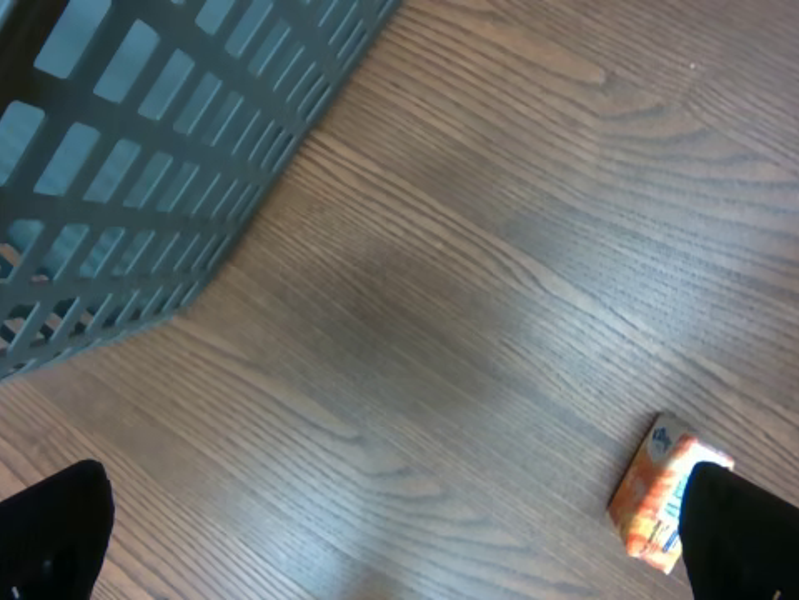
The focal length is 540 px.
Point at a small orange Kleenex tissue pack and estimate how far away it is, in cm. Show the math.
Position in the image: (646, 500)
Edge pixels: (628, 554), (697, 438)
Size in the image = √((697 − 628)² + (554 − 438)²) = 135 px
Physical size ≈ 7.5 cm
Depth = focal length × physical size / size in the image = 540 × 7.5 / 135 = 30.0 cm
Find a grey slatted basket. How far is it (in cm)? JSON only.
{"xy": [117, 114], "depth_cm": 17.6}
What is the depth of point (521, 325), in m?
0.352
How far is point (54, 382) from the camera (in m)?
0.411
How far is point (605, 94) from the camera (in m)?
0.338
